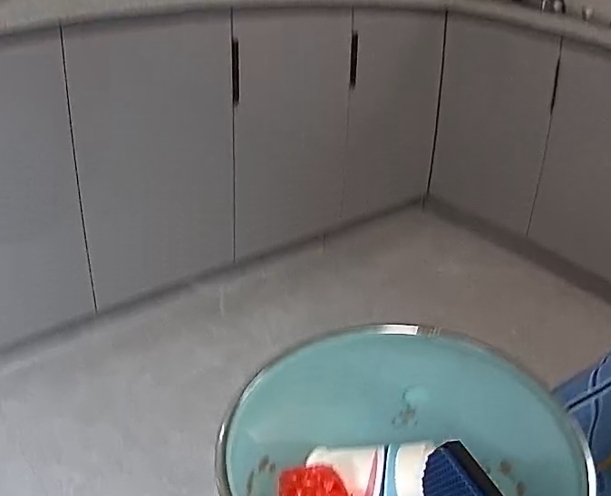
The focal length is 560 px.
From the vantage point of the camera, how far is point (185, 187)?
1257 millimetres

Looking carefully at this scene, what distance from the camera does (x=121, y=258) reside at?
3.995 feet

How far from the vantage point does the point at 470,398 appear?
0.382 m

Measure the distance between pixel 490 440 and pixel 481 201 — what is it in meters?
1.550

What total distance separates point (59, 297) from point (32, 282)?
0.268 feet

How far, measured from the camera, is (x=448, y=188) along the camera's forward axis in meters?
1.911

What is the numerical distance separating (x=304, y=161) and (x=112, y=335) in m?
0.673

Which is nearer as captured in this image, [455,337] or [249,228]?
[455,337]

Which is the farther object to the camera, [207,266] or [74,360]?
[207,266]

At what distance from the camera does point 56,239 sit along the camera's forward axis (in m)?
1.077

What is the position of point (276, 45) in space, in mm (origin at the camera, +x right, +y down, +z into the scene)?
(-54, -480, 1272)

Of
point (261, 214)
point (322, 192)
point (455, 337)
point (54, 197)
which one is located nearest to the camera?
point (455, 337)

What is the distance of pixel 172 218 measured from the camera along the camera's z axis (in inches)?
50.03

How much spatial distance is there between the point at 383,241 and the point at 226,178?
26.03 inches

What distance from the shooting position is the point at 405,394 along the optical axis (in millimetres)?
403

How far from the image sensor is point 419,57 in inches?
65.35

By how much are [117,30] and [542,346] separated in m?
1.268

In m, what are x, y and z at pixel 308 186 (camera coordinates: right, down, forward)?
(0.011, -0.170, 1.542)

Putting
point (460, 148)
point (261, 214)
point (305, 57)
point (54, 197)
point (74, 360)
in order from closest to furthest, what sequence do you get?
point (54, 197) < point (74, 360) < point (305, 57) < point (261, 214) < point (460, 148)

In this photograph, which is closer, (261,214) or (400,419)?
(400,419)

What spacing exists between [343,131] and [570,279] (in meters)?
0.856

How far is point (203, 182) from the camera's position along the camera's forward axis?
128.9cm

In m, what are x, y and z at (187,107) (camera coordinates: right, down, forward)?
(-0.249, -0.308, 1.173)
